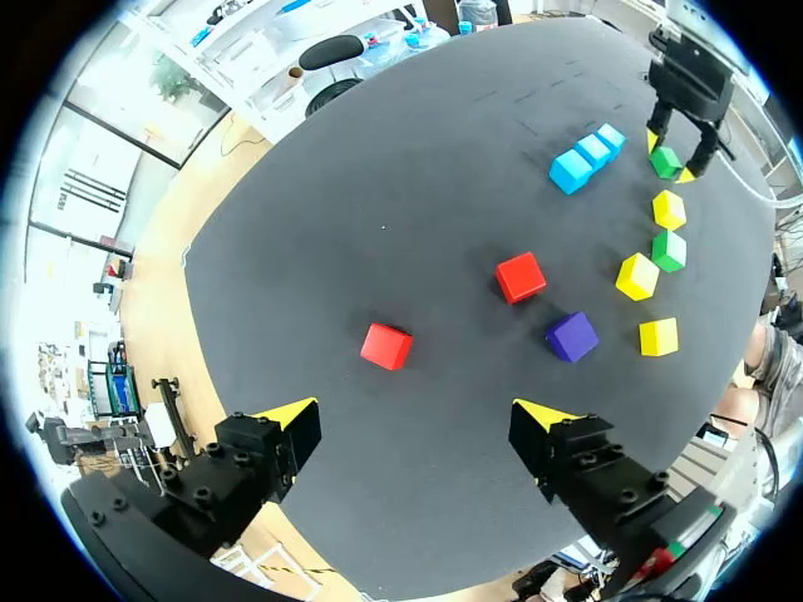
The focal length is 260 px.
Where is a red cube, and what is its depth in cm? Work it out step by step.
Pixel: (385, 348)
Opposite edges: (379, 364), (393, 328)
Apparent span = √((393 − 379)² + (364 − 328)²) = 39 px
Real span ≈ 3.2 cm
Depth = focal length × real span / apparent span = 260 × 3.2 / 39 = 21.3 cm
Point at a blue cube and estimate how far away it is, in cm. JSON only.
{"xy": [570, 172], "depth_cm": 19.0}
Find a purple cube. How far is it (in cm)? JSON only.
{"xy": [572, 337], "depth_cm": 17.5}
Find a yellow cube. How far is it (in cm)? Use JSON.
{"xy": [636, 281], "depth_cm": 16.5}
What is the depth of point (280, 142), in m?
0.322
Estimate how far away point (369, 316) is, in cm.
24.7
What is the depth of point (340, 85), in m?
0.846
